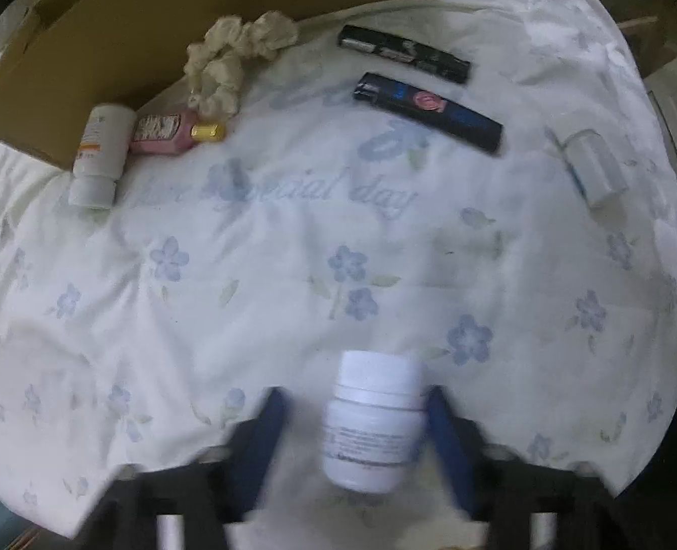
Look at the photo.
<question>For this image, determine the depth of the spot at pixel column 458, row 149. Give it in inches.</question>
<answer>5.3 inches</answer>
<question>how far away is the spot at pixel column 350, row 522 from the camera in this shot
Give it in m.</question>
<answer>0.112 metres</answer>
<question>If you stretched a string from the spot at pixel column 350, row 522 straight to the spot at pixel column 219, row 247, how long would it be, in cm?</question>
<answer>13.9 centimetres</answer>
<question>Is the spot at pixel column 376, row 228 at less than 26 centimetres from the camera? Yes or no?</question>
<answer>Yes</answer>
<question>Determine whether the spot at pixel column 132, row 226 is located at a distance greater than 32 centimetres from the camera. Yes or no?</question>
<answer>No</answer>
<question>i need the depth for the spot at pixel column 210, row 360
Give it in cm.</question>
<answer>12.1 centimetres</answer>
